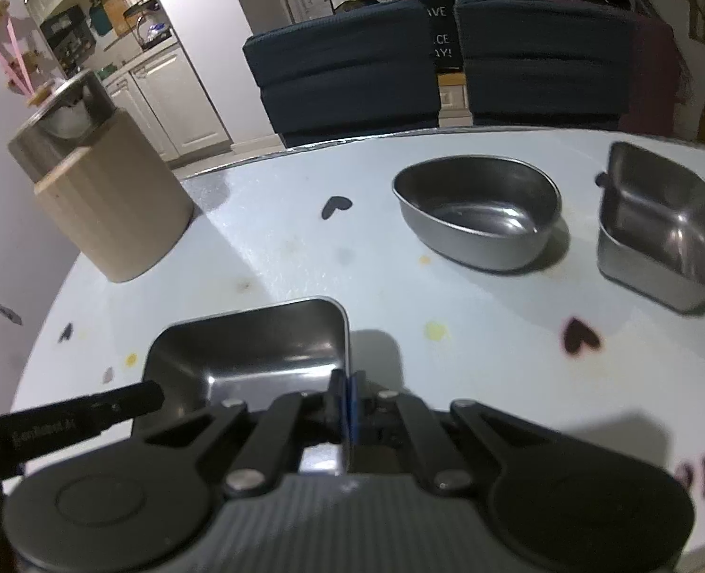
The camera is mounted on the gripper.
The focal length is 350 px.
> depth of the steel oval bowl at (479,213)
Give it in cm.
It's 25.3 cm away.
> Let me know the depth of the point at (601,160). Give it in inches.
10.5 in from the camera.
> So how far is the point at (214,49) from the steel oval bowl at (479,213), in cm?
Roughly 194.1 cm.
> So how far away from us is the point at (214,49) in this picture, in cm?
Approximately 148.3 cm.
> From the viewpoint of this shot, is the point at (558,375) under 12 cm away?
No.
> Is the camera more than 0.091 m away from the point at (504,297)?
Yes.
